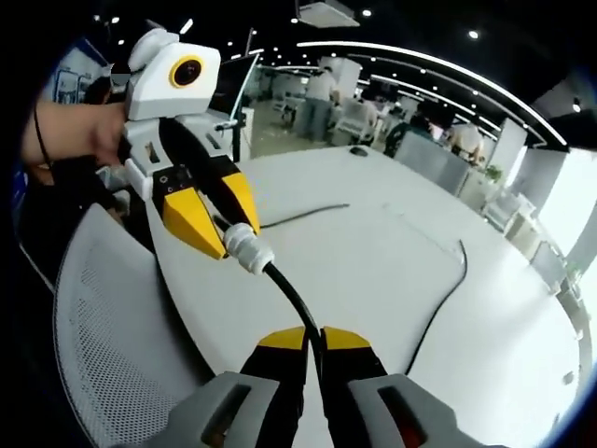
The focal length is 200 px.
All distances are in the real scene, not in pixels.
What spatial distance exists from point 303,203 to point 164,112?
406 mm

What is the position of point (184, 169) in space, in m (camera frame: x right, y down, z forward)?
(-0.084, -0.043, 0.111)

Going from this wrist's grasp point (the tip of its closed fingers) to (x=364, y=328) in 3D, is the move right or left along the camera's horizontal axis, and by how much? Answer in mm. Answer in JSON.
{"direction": "right", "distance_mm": 83}

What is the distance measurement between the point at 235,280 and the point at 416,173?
1094 mm

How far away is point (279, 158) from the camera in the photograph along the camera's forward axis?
0.703m

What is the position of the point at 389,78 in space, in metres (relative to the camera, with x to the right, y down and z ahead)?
(2.343, -4.385, 3.996)

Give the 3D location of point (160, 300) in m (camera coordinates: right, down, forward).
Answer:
(-0.233, 0.107, 0.237)

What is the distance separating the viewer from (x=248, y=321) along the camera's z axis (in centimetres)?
24.8

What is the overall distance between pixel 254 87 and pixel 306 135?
2690mm

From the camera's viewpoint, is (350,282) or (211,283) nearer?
(211,283)

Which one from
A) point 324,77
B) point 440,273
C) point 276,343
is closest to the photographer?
point 276,343

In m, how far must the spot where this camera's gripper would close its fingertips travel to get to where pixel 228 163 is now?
0.135

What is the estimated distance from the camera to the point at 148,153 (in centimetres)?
9.7

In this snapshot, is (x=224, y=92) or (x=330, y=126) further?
(x=330, y=126)

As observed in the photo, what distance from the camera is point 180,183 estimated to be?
105 mm

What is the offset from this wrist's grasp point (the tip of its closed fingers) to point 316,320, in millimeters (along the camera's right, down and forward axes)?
(10, 67, 144)

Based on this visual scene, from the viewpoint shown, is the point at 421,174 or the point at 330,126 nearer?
the point at 421,174

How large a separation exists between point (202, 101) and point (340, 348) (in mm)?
207

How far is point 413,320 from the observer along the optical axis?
0.937ft

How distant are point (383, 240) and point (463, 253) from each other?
305mm

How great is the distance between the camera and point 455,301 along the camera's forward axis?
0.327 meters

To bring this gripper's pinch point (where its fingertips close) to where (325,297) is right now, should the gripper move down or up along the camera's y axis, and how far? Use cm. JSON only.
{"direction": "down", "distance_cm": 4.2}

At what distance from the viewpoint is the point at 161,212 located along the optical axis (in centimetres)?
10.0

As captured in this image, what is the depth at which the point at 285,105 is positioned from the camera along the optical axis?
4.019 metres

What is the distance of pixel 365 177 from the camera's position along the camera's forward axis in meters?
0.708

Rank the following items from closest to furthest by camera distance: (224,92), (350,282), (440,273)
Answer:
(350,282), (440,273), (224,92)

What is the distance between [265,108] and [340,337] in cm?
554.9
